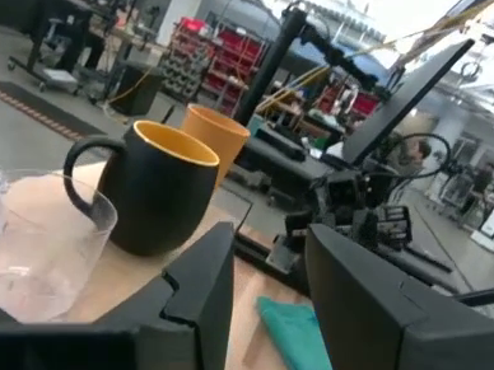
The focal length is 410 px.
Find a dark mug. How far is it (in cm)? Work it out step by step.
Position in the image: (157, 187)
Opposite edges: (123, 136), (189, 235)
Size in the image = √((189 - 123)² + (235 - 136)²) = 119 px
Real size ≈ 11.0 cm
Distance from the camera = focal length × real size / size in the image = 410 × 11.0 / 119 = 37.9 cm
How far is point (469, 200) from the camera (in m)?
4.720
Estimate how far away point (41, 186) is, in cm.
31.8
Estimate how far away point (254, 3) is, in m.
4.623
